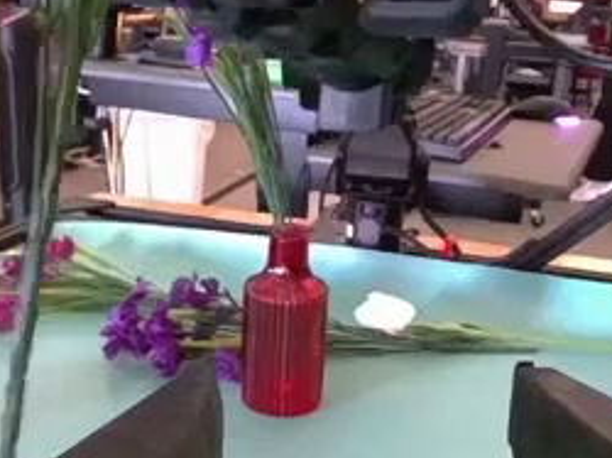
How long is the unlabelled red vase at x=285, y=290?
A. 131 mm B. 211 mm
A.
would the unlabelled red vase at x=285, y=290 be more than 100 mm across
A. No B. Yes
A.
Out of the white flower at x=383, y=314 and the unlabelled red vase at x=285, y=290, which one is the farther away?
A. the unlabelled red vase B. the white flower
B.
